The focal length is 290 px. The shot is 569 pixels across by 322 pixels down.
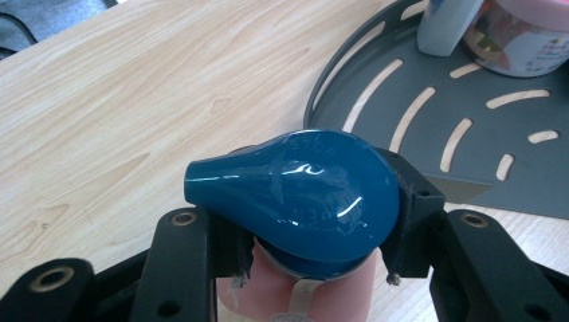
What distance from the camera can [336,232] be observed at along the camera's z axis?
0.073m

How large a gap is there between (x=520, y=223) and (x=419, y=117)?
0.105 m

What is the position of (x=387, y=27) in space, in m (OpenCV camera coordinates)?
(0.094, -0.123, 0.266)

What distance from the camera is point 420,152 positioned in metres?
0.230

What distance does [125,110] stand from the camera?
26.5 cm

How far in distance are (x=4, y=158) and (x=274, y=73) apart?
0.247 m

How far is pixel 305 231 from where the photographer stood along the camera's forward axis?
2.90 inches

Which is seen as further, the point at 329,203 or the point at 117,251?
the point at 117,251

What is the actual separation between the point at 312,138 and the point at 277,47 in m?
0.230

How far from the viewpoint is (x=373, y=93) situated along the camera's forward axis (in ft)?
0.836

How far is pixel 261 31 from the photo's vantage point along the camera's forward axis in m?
0.296

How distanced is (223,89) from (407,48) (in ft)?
0.578

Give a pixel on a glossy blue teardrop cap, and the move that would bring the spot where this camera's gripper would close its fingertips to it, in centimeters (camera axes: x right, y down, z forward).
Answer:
(295, 188), offset (-0.7, -0.1, -3.9)

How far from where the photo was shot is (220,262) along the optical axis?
0.272ft

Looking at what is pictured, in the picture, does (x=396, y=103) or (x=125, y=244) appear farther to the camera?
(x=396, y=103)

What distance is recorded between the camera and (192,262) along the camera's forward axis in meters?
0.059

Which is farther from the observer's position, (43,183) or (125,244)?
(43,183)

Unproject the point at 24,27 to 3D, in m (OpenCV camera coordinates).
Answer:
(-1.115, -0.575, 1.244)
